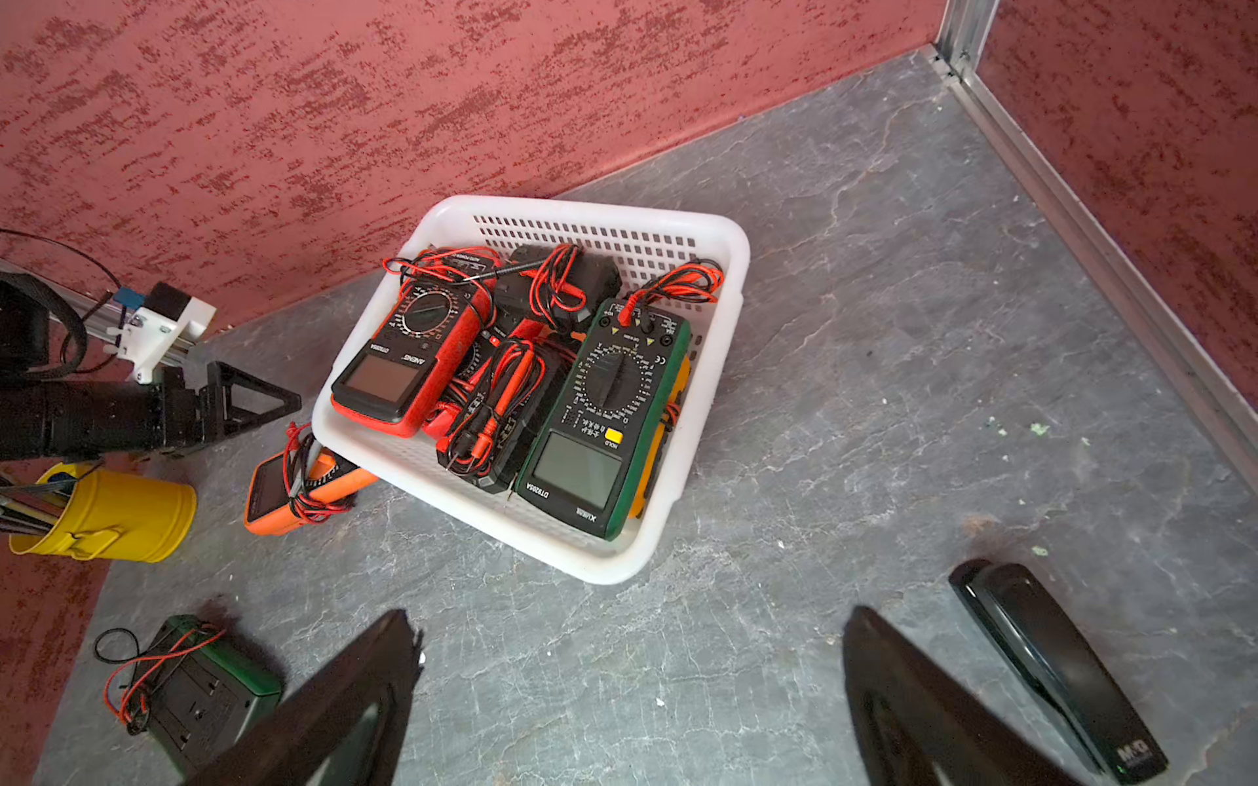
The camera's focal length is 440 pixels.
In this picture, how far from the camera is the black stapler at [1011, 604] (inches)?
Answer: roughly 9.7 inches
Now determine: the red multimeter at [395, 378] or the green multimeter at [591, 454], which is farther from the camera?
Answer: the red multimeter
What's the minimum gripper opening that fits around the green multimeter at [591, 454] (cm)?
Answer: roughly 8.1 centimeters
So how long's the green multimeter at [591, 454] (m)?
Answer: roughly 0.169 meters
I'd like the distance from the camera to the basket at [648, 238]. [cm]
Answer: roughly 38.1 centimeters
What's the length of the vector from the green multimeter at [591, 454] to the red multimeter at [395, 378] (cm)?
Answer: roughly 18.8 centimeters
